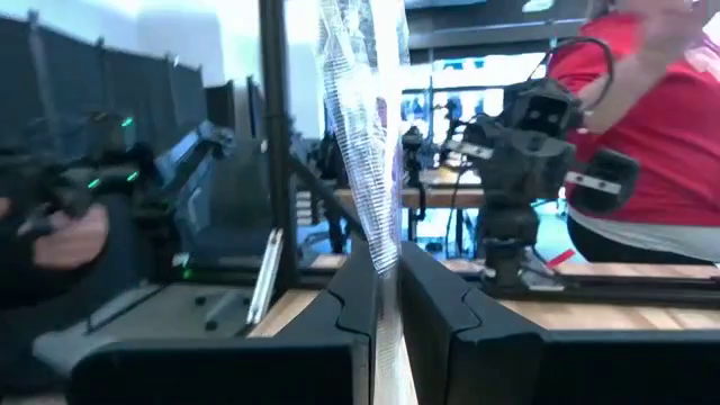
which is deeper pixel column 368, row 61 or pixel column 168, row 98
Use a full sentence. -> Depth comparison of pixel column 368, row 61 and pixel column 168, row 98: the farther is pixel column 168, row 98.
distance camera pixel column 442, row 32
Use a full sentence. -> The range from the camera to pixel column 442, row 32 is 4.2m.
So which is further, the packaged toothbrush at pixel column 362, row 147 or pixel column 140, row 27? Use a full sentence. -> Measured from the camera, the farther of the packaged toothbrush at pixel column 362, row 147 and pixel column 140, row 27 is pixel column 140, row 27.
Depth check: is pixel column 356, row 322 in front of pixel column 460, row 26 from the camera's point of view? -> yes
